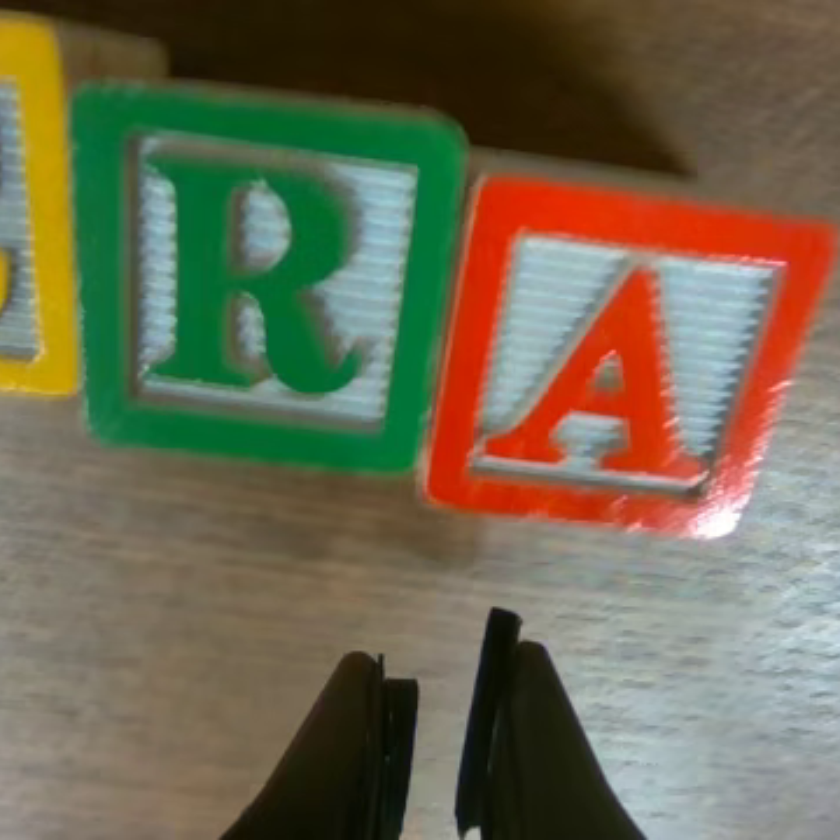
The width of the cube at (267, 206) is 3 cm.
